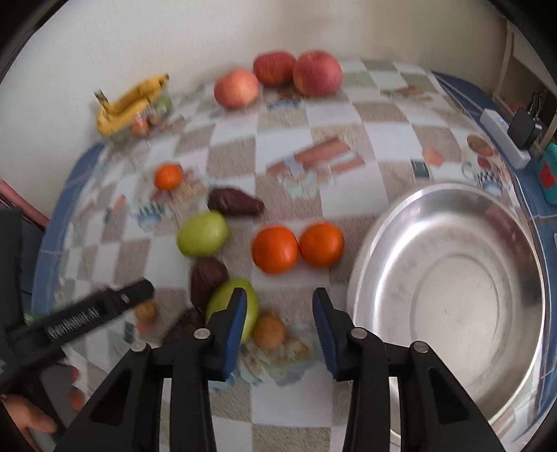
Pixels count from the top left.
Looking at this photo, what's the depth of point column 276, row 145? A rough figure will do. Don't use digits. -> twenty-three centimetres
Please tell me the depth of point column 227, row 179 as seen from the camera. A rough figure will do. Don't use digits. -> twenty-three centimetres
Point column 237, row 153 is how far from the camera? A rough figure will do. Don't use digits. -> twenty-four centimetres
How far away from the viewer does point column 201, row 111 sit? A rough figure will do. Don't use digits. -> thirty-two centimetres
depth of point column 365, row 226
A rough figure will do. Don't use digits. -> eighteen centimetres
